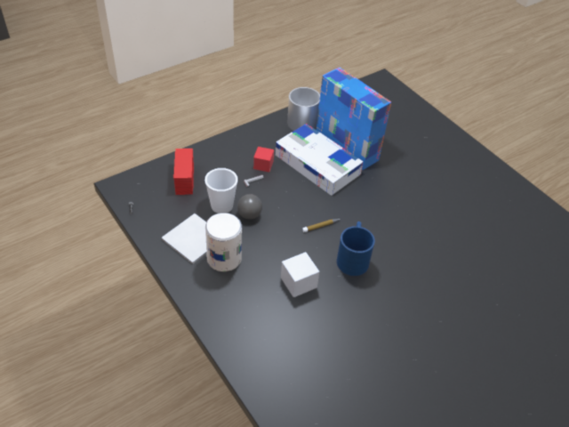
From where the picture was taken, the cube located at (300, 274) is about 1.29 m away.
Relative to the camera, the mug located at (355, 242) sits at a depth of 1.39 m.
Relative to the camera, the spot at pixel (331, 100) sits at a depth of 1.56 m.
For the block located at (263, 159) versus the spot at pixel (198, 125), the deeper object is the spot at pixel (198, 125).
